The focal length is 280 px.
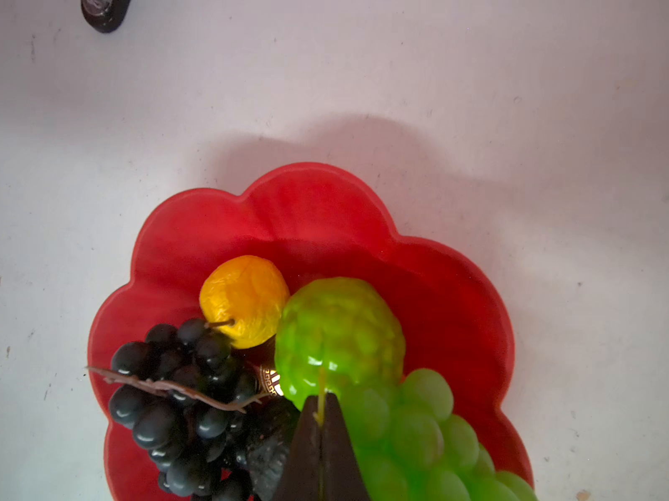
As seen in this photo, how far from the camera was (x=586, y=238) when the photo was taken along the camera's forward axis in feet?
0.553

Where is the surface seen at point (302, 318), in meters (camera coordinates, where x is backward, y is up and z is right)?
(-0.139, -0.032, -0.016)

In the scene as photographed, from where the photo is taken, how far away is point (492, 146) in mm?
175

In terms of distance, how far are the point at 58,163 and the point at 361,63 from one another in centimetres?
26.6

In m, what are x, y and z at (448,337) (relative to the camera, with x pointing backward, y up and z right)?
(-0.155, -0.044, 0.062)

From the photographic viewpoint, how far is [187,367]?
136 mm

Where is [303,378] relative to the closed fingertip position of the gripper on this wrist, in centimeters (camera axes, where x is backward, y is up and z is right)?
(-3.6, -0.5, -0.9)

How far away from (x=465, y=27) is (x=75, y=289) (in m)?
0.352

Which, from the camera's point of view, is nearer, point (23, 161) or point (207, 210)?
point (207, 210)

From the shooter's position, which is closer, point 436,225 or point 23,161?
point 436,225

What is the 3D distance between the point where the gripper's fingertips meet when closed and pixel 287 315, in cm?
6.1

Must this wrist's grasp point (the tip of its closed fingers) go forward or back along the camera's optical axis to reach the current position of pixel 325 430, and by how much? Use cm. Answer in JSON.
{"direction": "back", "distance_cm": 1.9}

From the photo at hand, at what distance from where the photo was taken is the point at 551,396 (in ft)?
0.575

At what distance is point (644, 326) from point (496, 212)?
9.7 cm

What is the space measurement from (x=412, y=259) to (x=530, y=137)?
105 mm

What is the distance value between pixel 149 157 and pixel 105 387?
159mm

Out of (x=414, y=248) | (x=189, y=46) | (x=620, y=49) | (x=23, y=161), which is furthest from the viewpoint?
(x=23, y=161)

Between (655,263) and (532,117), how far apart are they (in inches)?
3.97

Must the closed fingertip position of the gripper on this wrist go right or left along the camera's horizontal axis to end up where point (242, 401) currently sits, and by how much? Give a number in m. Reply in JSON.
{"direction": "left", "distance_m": 0.048}

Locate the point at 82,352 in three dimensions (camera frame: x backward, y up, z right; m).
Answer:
(-0.239, -0.085, -0.224)

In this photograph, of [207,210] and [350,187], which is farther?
[207,210]

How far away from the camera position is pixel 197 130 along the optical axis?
0.686 feet

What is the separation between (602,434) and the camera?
0.563 feet

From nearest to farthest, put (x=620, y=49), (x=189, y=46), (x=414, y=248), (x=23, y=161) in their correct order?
(x=414, y=248) → (x=620, y=49) → (x=189, y=46) → (x=23, y=161)

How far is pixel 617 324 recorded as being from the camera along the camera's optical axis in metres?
0.168

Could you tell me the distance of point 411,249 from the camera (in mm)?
140

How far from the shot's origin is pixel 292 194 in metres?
0.154
